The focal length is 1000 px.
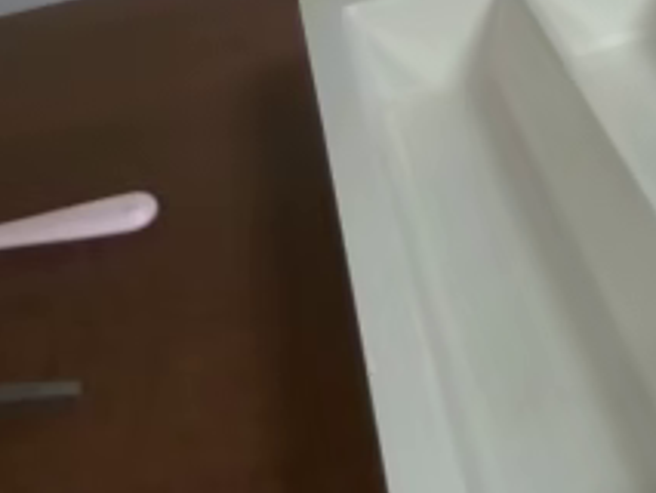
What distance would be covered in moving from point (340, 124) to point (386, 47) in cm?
8.7

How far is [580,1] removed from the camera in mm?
426

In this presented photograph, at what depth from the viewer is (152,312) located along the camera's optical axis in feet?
1.23

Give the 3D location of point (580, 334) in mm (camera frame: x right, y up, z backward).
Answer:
(82, -28, -324)

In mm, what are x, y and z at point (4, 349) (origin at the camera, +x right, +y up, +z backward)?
(-119, -37, -381)

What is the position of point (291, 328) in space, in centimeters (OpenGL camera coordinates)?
(-1.3, -2.7, -35.4)

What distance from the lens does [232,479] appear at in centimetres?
31.1

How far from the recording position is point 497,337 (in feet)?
1.09

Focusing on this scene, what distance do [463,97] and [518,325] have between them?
13.6 cm

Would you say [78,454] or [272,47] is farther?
[272,47]

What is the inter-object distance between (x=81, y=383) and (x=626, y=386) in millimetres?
183

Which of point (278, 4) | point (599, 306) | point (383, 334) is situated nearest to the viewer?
point (383, 334)

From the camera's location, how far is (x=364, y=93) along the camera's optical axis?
0.37 meters

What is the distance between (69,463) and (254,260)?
0.327 feet

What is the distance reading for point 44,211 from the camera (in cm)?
44.4

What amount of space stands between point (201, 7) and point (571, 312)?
319 mm

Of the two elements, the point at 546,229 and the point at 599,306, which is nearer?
the point at 599,306

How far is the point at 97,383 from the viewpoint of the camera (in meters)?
0.35

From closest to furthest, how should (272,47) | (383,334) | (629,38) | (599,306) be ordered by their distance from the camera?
(383,334)
(599,306)
(629,38)
(272,47)

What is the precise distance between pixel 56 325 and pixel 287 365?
3.88 inches

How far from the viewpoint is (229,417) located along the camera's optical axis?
330 mm

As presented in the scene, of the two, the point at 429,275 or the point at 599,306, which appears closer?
the point at 599,306

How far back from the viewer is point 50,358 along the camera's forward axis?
0.37 meters
